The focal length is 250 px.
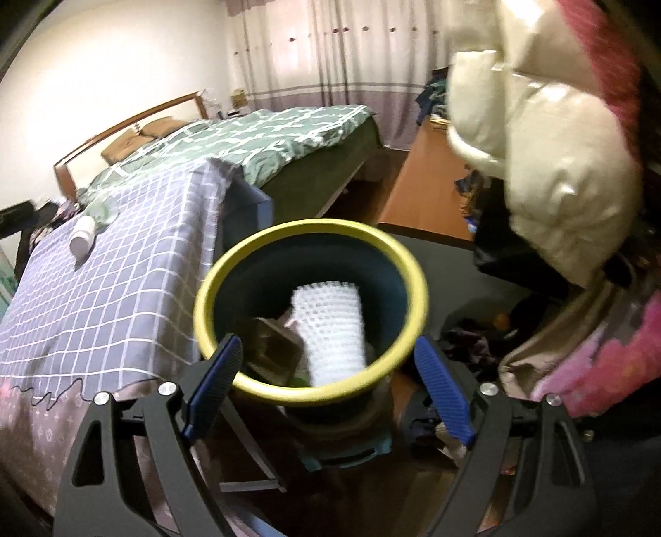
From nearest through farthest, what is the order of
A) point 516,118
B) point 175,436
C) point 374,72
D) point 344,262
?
point 175,436
point 516,118
point 344,262
point 374,72

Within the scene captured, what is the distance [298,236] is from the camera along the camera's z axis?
32.9 cm

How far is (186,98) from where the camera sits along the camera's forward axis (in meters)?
2.13

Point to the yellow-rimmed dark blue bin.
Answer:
[409,298]

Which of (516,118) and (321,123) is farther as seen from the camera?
(321,123)

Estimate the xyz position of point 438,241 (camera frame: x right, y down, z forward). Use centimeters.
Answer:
(23.4, -6.2, 49.6)

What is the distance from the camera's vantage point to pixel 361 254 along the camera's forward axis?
31.8 centimetres

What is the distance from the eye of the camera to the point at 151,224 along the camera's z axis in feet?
0.95

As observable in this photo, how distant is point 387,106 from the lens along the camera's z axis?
223.2cm

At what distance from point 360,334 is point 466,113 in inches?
10.86

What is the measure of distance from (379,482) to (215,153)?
153.5cm

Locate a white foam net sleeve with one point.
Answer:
[331, 326]

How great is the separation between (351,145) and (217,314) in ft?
4.88

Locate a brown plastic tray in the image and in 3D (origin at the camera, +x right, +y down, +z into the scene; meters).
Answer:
(273,351), at (-0.064, 0.095, 0.284)

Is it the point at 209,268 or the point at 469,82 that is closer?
the point at 469,82

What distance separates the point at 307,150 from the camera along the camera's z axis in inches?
40.58

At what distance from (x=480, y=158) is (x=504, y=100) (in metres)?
0.07

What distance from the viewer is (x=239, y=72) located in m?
2.48

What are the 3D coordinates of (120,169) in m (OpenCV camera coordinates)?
(-1.657, -0.815, 1.396)

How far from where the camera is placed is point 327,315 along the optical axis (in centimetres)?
30.4
